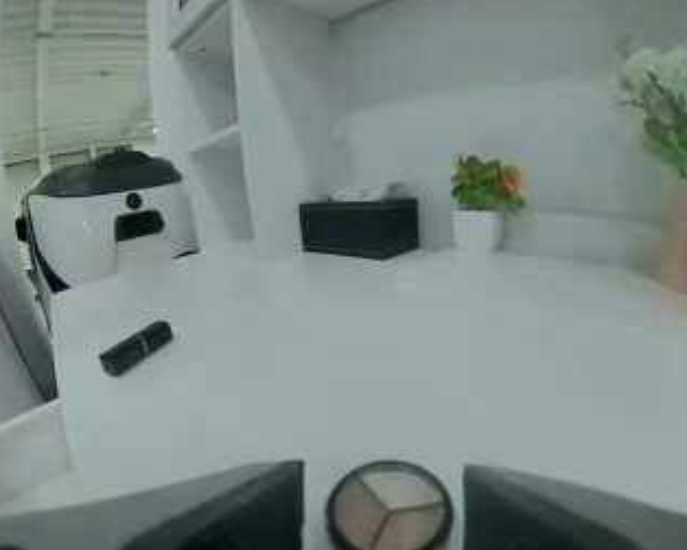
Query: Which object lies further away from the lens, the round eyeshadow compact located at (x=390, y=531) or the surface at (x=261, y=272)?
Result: The surface at (x=261, y=272).
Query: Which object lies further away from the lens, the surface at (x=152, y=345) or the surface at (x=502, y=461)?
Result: The surface at (x=152, y=345).
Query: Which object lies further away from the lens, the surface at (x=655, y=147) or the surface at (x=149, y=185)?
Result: The surface at (x=149, y=185).
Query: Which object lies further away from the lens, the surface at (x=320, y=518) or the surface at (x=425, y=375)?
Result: The surface at (x=425, y=375).
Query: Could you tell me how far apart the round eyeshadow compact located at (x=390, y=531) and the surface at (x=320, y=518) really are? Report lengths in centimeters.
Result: About 3.9 centimeters.
